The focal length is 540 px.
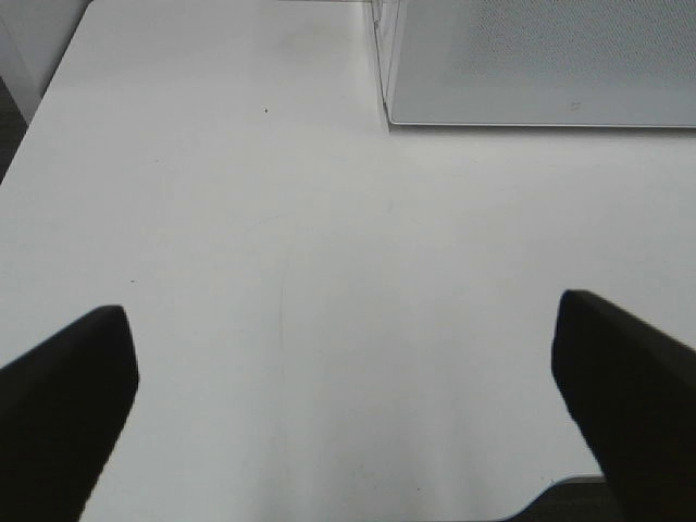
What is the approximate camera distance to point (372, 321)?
0.41 meters

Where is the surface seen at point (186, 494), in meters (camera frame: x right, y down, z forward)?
(-0.097, 0.156, 0.328)

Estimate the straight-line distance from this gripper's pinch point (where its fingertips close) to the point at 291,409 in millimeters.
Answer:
259

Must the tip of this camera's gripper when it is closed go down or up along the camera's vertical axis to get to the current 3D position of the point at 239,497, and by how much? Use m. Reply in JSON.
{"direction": "down", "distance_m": 0.126}

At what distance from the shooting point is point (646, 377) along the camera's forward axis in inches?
3.57

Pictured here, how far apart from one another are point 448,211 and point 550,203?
0.10 metres

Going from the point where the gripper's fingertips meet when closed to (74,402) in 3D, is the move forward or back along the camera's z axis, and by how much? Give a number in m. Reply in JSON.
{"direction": "back", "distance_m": 0.023}

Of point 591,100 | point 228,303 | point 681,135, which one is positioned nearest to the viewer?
point 228,303

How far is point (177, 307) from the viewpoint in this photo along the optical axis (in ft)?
1.34

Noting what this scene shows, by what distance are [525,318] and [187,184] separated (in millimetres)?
312

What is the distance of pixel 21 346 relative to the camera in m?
0.38

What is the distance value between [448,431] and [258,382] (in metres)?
0.13

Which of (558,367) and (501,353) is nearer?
(558,367)

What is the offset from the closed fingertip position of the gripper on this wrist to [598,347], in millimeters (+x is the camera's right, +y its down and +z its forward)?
(49, -10, -16)

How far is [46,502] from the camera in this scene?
0.290ft

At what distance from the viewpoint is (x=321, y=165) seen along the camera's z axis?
512mm

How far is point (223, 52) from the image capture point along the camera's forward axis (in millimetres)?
620

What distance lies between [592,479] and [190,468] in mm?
254

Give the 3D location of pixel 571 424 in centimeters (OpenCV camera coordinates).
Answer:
(15.2, 12.7, 36.6)

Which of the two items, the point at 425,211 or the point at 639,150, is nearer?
the point at 425,211

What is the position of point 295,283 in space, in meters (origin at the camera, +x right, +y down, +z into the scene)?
(-0.041, 0.037, 0.427)

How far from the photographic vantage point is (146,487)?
330mm

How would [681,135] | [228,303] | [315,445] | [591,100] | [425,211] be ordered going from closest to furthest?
[315,445] → [228,303] → [425,211] → [591,100] → [681,135]

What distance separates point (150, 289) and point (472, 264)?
25.9cm

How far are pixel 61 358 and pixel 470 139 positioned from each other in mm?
498

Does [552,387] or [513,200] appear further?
[513,200]

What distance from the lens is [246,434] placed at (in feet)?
1.16
